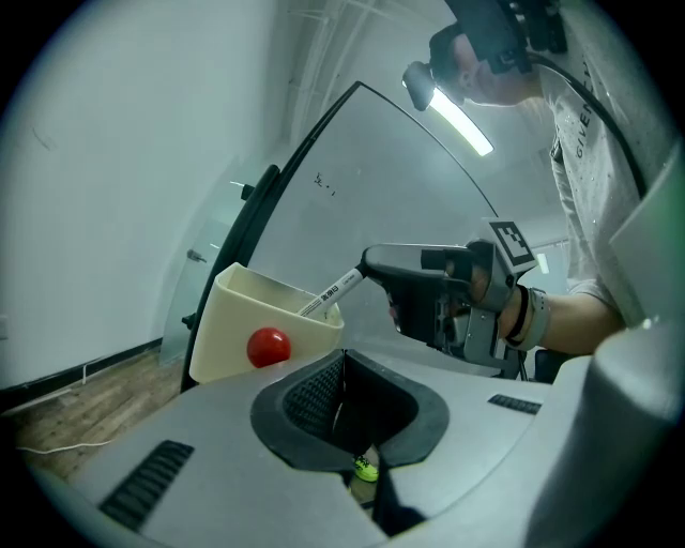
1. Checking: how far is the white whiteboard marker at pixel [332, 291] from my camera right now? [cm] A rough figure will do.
15
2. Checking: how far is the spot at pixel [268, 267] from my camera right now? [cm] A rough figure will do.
22
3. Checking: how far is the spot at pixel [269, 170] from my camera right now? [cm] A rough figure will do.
22
